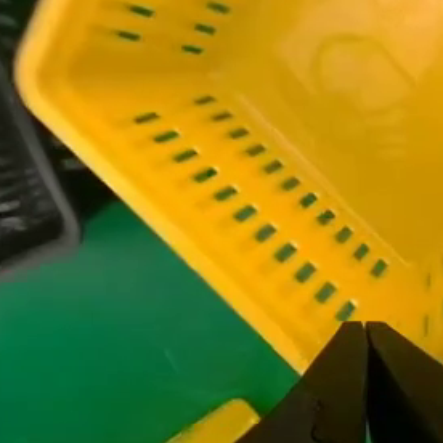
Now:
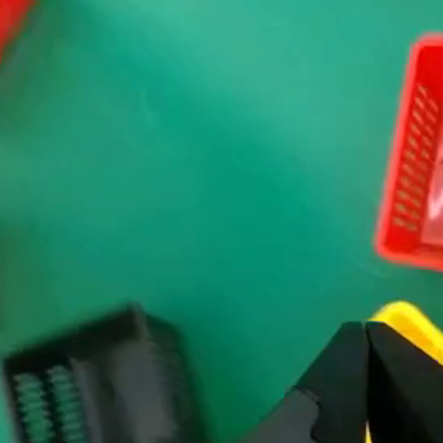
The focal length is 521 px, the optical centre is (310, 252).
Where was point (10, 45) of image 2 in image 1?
out of view
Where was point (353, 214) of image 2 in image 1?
out of view
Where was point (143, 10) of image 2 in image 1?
out of view
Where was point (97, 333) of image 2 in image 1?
out of view
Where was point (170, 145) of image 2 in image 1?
out of view
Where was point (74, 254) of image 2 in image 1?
out of view
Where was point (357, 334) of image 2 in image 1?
on the gripper
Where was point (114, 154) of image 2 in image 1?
out of view
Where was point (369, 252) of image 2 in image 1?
out of view
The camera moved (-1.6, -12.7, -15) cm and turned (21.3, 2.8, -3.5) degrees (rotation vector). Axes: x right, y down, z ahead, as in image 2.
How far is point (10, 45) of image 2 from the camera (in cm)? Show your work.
Same point in image 1: out of view, so can't triangulate
Estimated depth: about 39.8 cm
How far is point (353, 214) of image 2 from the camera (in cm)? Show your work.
Same point in image 1: out of view, so can't triangulate
Estimated depth: about 30.8 cm
